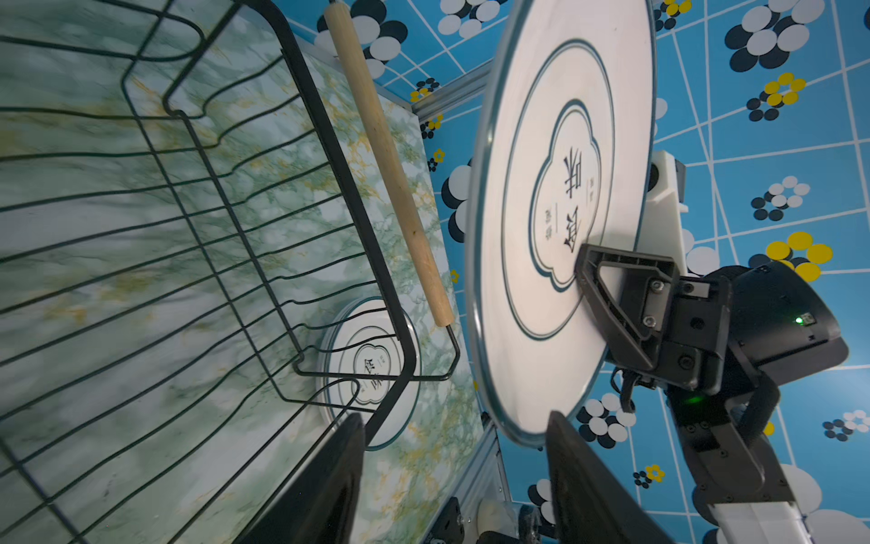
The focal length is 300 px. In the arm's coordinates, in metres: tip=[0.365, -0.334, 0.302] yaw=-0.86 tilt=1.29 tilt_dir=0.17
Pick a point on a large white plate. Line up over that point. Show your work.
Large white plate: pixel (555, 212)
Going straight down, the gripper lands at: (101, 434)
Offset right in the image ≈ 0.024 m
Offset up in the image ≈ 0.077 m
Image right, in the arm's axes = (cos(yaw), sin(yaw)) = (cos(-0.86), sin(-0.86)) = (0.652, -0.758)
Image up, in the arm's axes = (-sin(yaw), cos(yaw)) = (0.758, 0.652)
Move = offset right × image right + offset up × image up = 0.024 × (0.652, -0.758) + 0.077 × (0.758, 0.652) = (0.074, 0.032) m
New position = tip + move = (0.365, -0.334) + (0.074, 0.032) = (0.439, -0.302) m
Length of the move = √(0.074² + 0.032²) = 0.081 m
Lined up before moving (within 0.02 m)? 0.081 ≥ 0.02, so no
